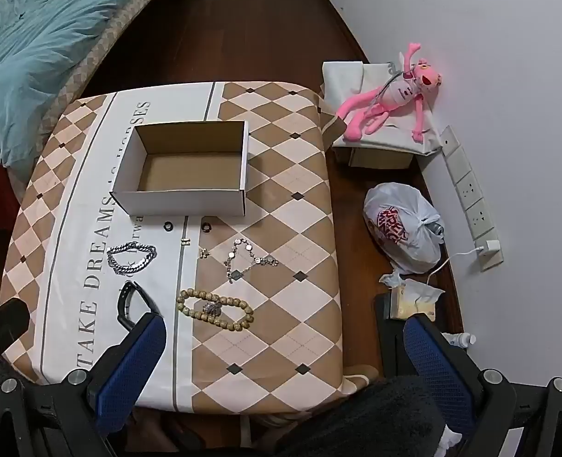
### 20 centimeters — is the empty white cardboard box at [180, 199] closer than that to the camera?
nope

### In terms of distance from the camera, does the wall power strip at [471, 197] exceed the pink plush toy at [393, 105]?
nope

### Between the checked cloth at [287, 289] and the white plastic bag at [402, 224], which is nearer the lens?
It looks like the checked cloth is nearer.

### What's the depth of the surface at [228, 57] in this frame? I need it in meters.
Around 1.267 meters.

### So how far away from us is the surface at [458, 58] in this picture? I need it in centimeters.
The camera is 60.8 centimeters from the surface at [458, 58].

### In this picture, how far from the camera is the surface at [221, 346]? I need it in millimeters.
It's roughly 326 millimeters from the lens.

